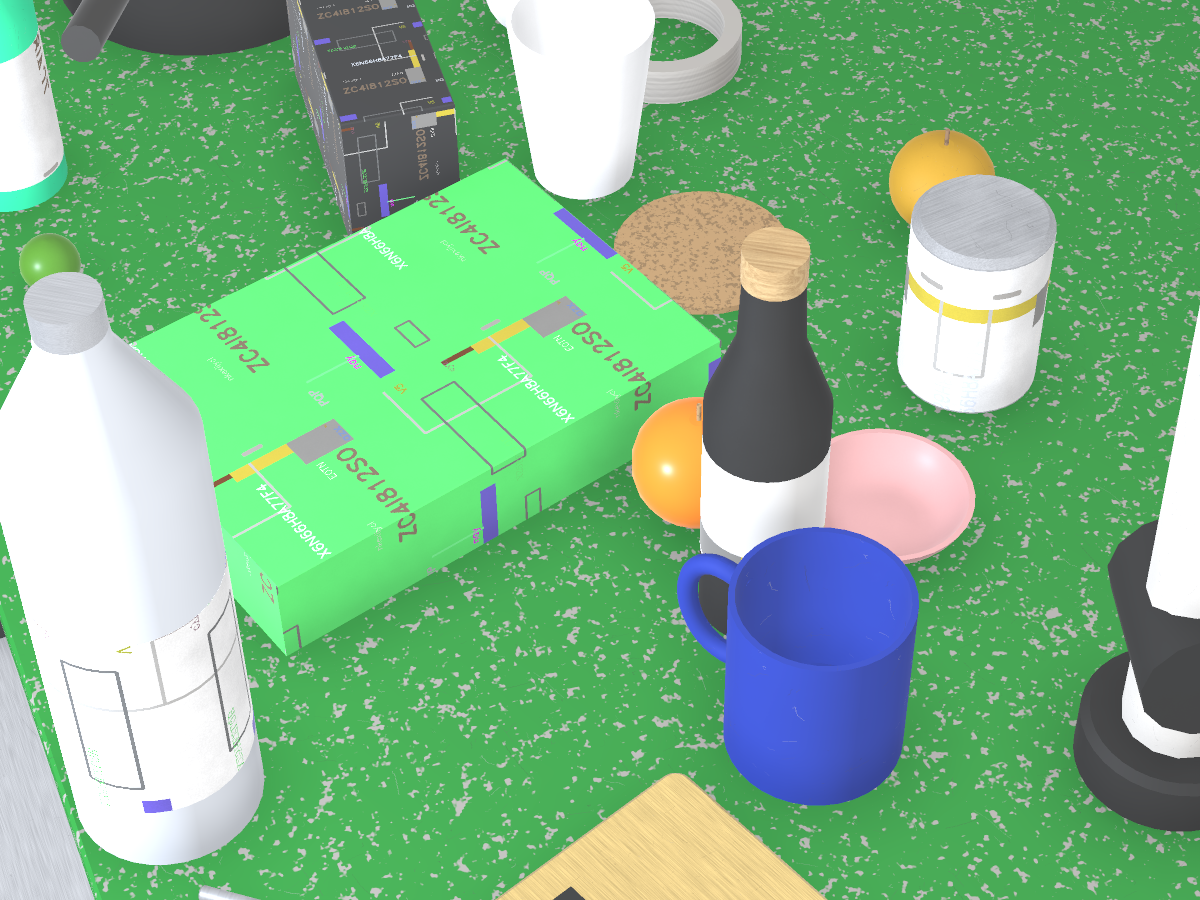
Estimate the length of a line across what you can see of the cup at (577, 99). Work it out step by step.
Real size ~ 7.0 cm
Edges: (520, 99), (643, 99)
Size in pixels = 643 - 520 = 123 px
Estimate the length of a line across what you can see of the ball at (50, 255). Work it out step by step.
Real size ~ 3.2 cm
Edges: (19, 265), (75, 249)
Size in pixels = sqrt((75 - 19)**2 + (265 - 249)**2) = 58 px
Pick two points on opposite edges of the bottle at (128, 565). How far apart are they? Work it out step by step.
Real size ~ 8.6 cm
Edges: (18, 585), (224, 549)
Size in pixels = sqrt((224 - 18)**2 + (585 - 549)**2) = 209 px
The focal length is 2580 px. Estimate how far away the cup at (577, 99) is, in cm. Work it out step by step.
Distance = focal length * real size / size in pixels = 2580 * 7.0 / 123 = 146.8 cm
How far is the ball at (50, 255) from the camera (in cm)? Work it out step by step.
Distance = focal length * real size / size in pixels = 2580 * 3.2 / 58 = 142.3 cm
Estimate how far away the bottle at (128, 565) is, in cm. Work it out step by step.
Distance = focal length * real size / size in pixels = 2580 * 8.6 / 209 = 106.2 cm
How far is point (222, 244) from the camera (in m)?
1.477
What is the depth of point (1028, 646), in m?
1.263
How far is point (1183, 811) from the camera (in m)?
1.169
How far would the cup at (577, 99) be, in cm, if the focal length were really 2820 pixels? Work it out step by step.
Distance = focal length * real size / size in pixels = 2820 * 7.0 / 123 = 160.5 cm
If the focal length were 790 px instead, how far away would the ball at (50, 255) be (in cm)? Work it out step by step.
Distance = focal length * real size / size in pixels = 790 * 3.2 / 58 = 43.6 cm
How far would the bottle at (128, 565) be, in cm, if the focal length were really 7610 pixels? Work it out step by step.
Distance = focal length * real size / size in pixels = 7610 * 8.6 / 209 = 313.1 cm
